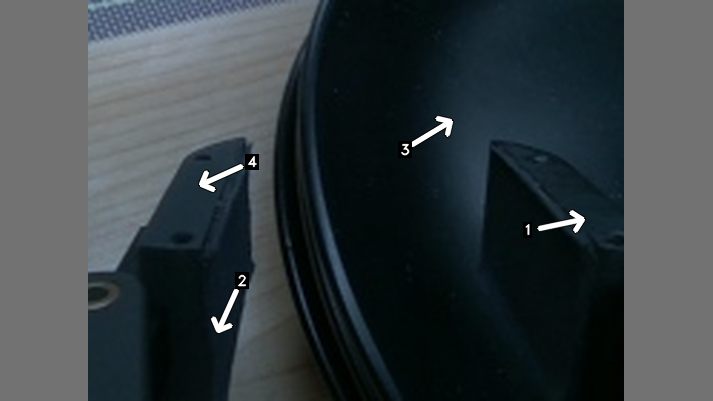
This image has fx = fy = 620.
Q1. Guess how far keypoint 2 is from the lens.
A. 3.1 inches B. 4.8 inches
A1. A.

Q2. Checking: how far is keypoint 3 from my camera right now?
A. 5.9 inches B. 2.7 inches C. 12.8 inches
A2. A.

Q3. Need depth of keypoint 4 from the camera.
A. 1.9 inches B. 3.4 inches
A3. B.

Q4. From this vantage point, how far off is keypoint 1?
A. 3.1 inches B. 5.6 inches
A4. A.

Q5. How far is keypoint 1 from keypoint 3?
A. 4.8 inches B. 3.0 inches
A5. B.

